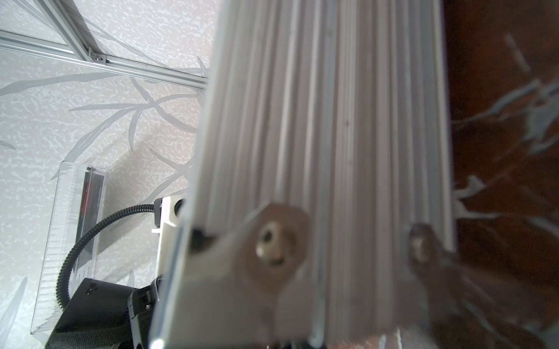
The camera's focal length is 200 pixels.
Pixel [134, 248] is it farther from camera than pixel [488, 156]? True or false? True
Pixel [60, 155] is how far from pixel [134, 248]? 12.4 inches
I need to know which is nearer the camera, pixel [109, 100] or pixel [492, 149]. Pixel [492, 149]
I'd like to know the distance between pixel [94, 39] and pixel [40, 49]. 6.1 inches
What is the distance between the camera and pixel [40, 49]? 20.9 inches
